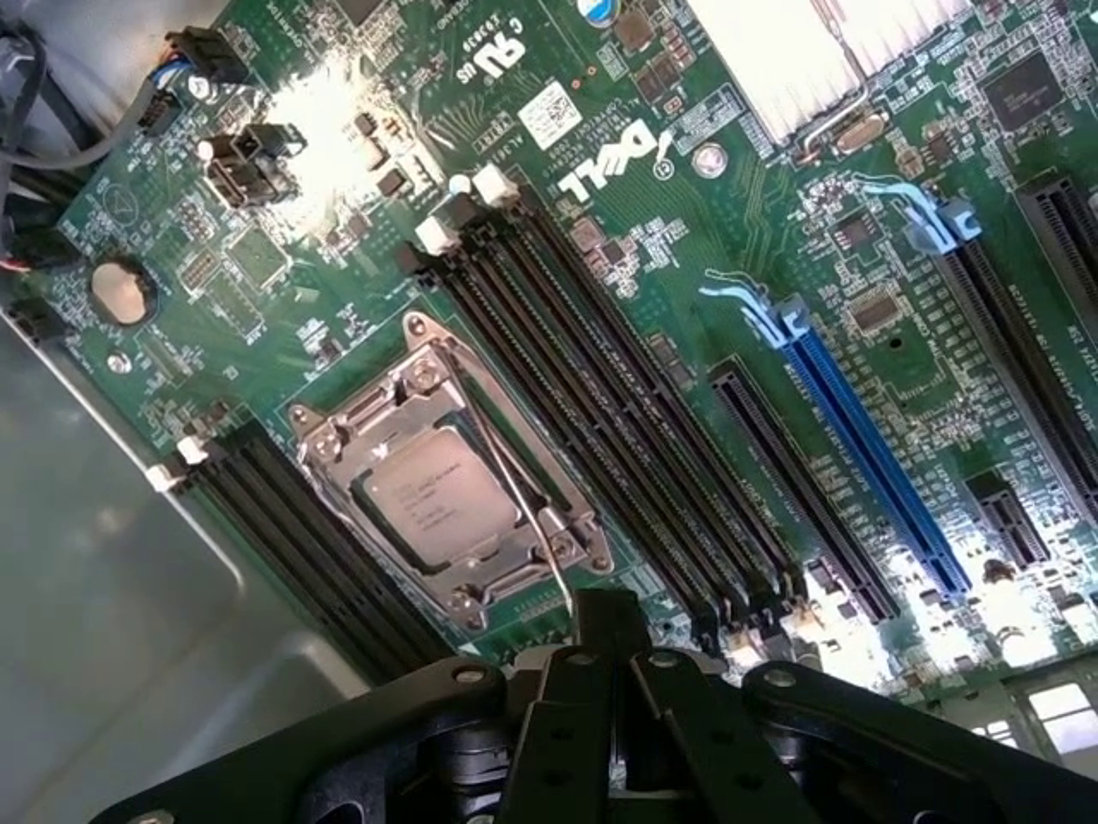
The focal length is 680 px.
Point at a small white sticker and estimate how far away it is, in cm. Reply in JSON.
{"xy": [551, 115], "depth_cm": 16.9}
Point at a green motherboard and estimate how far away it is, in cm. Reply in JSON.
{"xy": [932, 232], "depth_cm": 14.6}
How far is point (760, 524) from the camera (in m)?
0.20
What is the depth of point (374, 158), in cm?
18.3
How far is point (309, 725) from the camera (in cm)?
8.9
